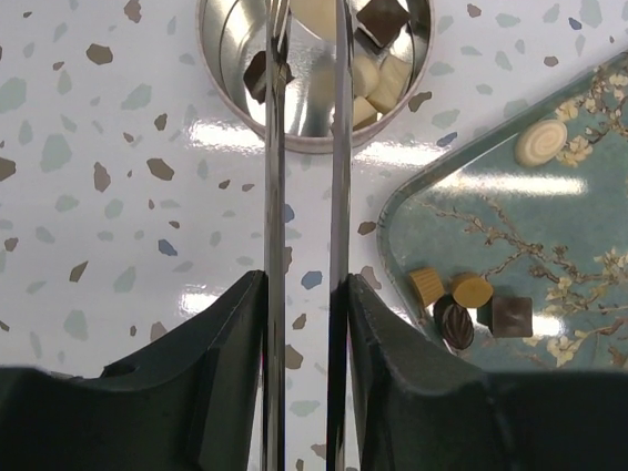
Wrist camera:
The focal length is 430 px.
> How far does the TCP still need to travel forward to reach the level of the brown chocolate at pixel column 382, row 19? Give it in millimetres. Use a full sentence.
Along the tool axis, the brown chocolate at pixel column 382, row 19 sits beyond the tool tip by 192 mm.
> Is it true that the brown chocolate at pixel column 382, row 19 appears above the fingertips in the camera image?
Yes.
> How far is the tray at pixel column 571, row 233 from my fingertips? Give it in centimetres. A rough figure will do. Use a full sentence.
The gap from the gripper tips to the tray at pixel column 571, row 233 is around 23 cm.
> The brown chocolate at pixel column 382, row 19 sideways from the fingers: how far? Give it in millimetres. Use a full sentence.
The TCP must translate sideways to align with the brown chocolate at pixel column 382, row 19, by 44 mm to the right.
